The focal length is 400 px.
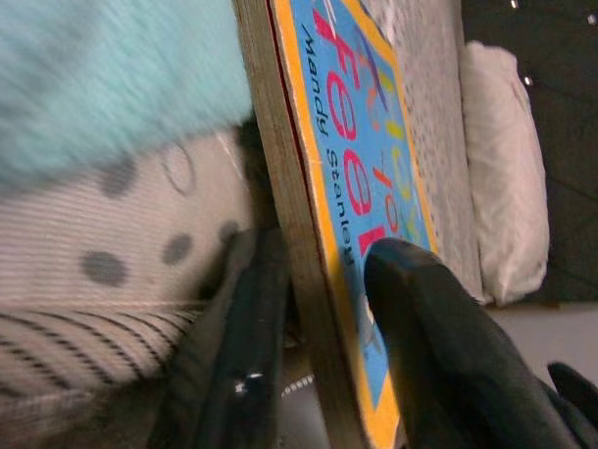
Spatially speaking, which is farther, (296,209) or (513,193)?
(513,193)

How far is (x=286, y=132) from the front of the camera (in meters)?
0.101

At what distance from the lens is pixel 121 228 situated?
0.239ft

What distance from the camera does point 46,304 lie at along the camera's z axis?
6.2cm

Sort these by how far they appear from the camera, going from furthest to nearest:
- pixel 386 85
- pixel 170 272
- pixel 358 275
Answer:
1. pixel 386 85
2. pixel 358 275
3. pixel 170 272

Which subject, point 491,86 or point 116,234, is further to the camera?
point 491,86

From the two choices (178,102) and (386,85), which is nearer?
(178,102)

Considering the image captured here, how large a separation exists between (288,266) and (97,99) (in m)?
0.054

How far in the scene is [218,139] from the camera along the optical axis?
0.334 ft

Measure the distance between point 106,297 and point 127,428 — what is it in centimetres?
2.3

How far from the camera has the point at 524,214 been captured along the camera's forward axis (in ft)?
2.879

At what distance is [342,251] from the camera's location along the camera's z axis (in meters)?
0.107

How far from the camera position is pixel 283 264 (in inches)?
3.51

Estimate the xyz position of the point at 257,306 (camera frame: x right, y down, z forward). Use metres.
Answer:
(-0.007, 0.014, 0.070)

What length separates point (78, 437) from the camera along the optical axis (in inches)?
2.42

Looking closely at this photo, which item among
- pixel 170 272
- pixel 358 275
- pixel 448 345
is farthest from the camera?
pixel 358 275

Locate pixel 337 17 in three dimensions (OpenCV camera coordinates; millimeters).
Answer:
(15, -79, 152)

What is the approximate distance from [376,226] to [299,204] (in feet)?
0.166

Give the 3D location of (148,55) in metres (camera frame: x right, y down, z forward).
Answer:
(-0.024, -0.027, 0.064)

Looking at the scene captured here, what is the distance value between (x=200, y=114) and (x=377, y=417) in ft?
0.285

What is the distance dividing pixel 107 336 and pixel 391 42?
0.242 meters

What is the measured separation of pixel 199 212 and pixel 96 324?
0.035 metres

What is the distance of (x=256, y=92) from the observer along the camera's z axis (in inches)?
4.08
